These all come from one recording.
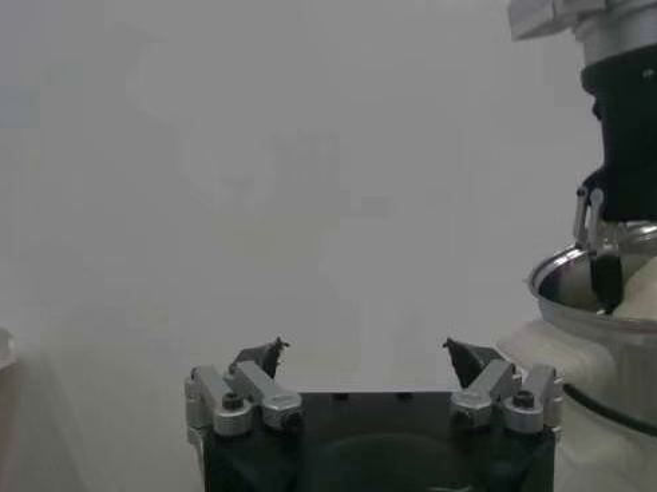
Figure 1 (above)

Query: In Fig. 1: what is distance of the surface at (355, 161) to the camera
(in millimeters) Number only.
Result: 638
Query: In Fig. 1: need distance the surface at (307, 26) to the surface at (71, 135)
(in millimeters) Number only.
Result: 362
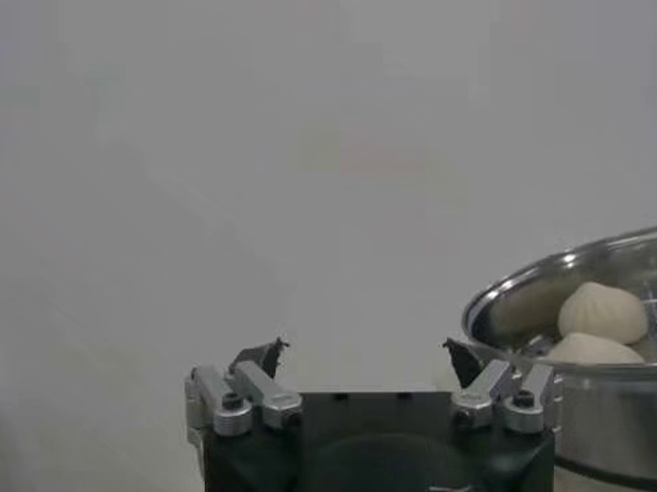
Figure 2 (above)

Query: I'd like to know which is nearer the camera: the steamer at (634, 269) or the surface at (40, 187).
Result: steamer at (634, 269)
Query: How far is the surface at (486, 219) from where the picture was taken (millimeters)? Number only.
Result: 678
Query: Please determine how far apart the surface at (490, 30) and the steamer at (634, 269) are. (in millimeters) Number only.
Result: 422
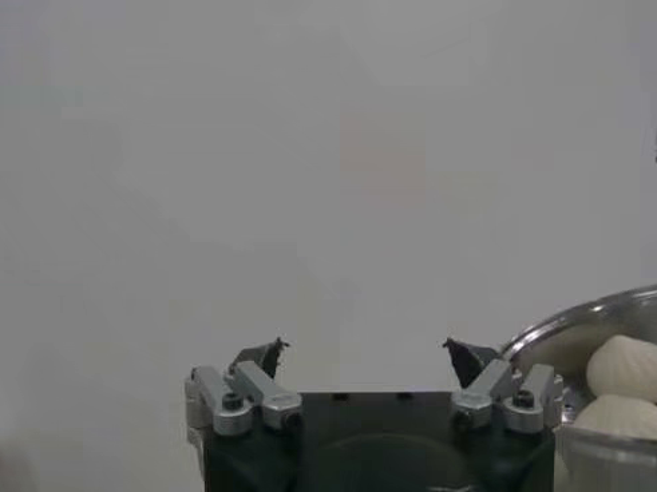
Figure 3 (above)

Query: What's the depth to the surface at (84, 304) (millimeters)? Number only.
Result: 644
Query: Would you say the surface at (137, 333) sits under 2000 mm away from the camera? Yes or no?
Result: Yes.
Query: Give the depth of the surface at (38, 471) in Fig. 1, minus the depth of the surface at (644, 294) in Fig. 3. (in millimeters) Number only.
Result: 263
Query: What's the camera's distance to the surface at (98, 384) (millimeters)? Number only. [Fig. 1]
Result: 672
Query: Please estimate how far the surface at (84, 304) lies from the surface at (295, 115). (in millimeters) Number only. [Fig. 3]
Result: 411
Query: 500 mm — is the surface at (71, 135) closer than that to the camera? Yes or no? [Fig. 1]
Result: No.
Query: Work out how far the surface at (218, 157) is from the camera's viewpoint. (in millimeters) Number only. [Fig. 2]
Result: 638
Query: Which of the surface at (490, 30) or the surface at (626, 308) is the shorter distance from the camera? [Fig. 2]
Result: surface at (626, 308)
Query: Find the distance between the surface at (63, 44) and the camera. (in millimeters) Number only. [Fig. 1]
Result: 605
